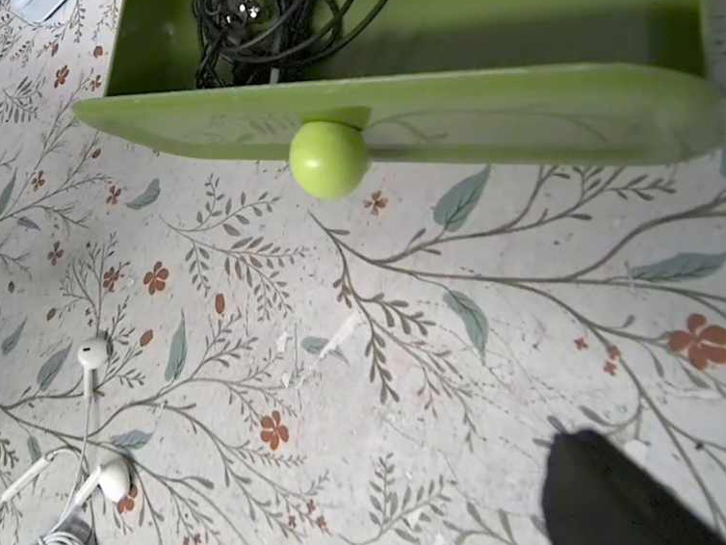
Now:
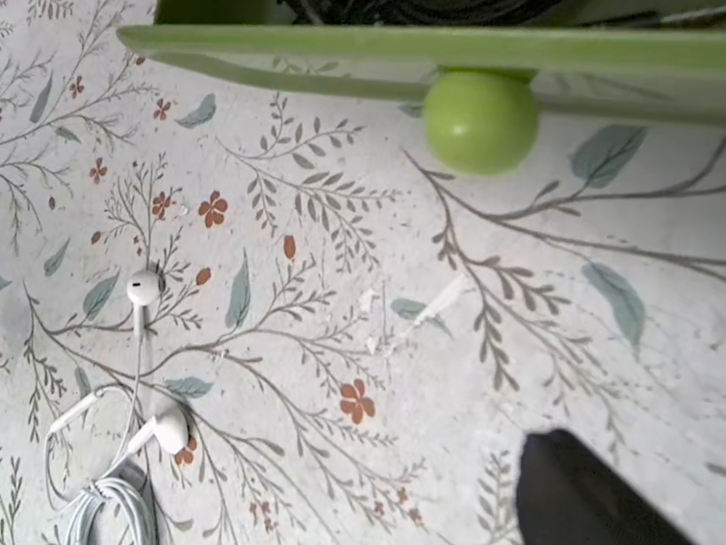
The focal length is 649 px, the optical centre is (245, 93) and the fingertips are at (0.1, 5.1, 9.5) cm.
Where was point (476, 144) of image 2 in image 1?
[323, 174]
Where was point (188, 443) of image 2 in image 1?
[129, 491]
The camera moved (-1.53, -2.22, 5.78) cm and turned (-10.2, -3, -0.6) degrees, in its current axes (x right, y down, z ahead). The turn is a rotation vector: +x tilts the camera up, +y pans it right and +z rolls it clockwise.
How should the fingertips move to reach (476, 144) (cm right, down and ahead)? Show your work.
Match in image 1: (323, 174)
Lens distortion: small
Without the rotation = (323, 174) rotated by (10.2, 3, 0.6) degrees = (357, 59)
Shift in x = 357 - 476 = -119 px
Pixels from centre = 357 - 245 = 112 px
Depth = (focal length * move right - pixels from centre * move ahead) / shift = (649 * (-1.53) - 112 * 5.78) / (-119) = (-992.97 - 647.36) / (-119) = -1640.33 / (-119) = 13.8 cm
Right of the camera = (x - centre x) * depth / focal length = (476 - 245) * 13.8 / 649 = 4.9 cm
Down from the camera = (y - centre y) * depth / focal length = (144 - 93) * 13.8 / 649 = 1.1 cm
From the fingertips = (right, down, depth) - fingertips = (4.9, 1.1, 13.8) - (0.1, 5.1, 9.5) = (4.8, -4.0, 4.3) cm
Between the fingers? no
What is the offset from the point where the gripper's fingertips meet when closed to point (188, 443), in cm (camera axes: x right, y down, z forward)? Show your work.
Match in image 1: (129, 491)
Lens distortion: small
Without the rotation = (129, 491) rotated by (10.2, 3, 0.6) degrees = (169, 343)
Shift in y = 343 - 443 = -100 px
Pixels from centre = 343 - 93 = 250 px
Depth = (focal length * move down - pixels from centre * move ahead) / shift = (649 * (-2.22) - 250 * 5.78) / (-100) = (-1440.78 - 1445) / (-100) = -2885.78 / (-100) = 28.9 cm
Right of the camera: about -2.6 cm
Down from the camera: about 14.6 cm
From the fingertips = (right, down, depth) - fingertips = (-2.6, 14.6, 28.9) - (0.1, 5.1, 9.5) = (-2.7, 9.5, 19.4) cm
Between the fingers? no
